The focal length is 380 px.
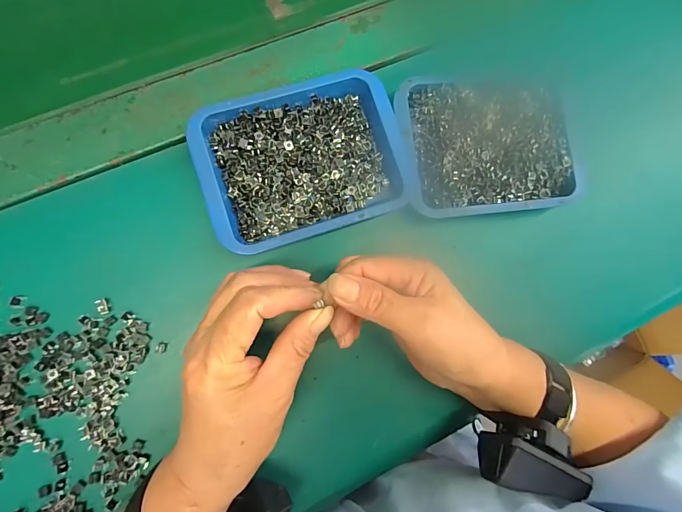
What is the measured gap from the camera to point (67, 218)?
29.6cm

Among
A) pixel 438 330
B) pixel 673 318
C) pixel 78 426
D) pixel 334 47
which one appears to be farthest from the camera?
pixel 673 318

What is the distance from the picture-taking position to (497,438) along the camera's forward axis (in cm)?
24.3

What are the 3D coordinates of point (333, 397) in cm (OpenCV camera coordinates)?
(-0.4, 11.0, 30.7)

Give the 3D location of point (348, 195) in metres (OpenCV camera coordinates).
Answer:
(0.007, -0.049, 0.307)

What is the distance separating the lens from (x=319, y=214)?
0.306 meters

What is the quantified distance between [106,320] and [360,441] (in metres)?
0.213

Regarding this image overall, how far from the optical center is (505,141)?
296 millimetres

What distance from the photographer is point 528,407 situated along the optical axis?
0.828 ft

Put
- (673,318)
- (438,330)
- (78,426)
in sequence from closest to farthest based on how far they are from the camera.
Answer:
(438,330) < (78,426) < (673,318)

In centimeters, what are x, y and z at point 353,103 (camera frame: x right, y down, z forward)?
(1.2, -12.8, 31.3)

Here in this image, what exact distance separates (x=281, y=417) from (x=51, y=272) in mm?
209

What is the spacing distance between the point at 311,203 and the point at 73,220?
0.587 ft

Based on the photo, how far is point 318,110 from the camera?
309 mm

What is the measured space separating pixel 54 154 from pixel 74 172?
0.061 ft

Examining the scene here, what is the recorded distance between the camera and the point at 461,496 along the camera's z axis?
0.837 feet

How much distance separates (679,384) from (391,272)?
0.998 metres

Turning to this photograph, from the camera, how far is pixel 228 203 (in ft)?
0.979

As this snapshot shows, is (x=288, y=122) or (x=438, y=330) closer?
(x=438, y=330)

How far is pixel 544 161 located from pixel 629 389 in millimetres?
882

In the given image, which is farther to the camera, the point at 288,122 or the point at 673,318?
the point at 673,318

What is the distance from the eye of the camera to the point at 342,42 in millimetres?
319

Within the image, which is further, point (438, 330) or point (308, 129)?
point (308, 129)
